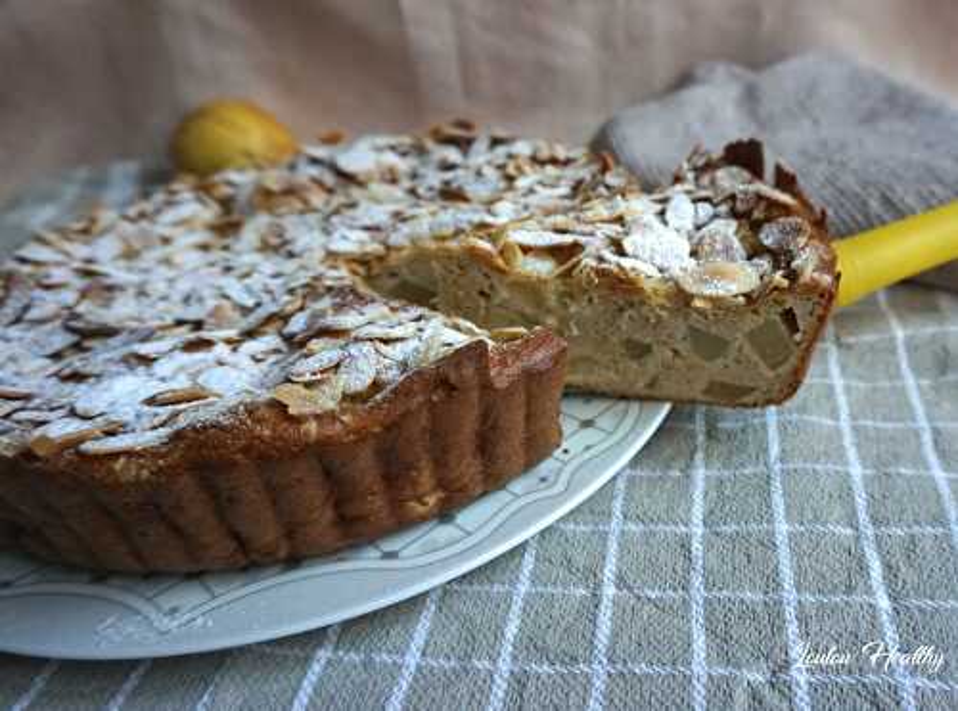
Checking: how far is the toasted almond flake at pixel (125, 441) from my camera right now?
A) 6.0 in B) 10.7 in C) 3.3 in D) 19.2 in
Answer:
B
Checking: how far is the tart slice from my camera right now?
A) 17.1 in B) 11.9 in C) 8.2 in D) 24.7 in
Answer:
B
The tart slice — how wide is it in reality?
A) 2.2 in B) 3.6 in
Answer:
A
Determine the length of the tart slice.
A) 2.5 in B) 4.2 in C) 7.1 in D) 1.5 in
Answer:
B
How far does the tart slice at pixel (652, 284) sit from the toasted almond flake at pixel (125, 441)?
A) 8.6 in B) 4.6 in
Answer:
B
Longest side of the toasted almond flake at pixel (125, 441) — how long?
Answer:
0.7 in
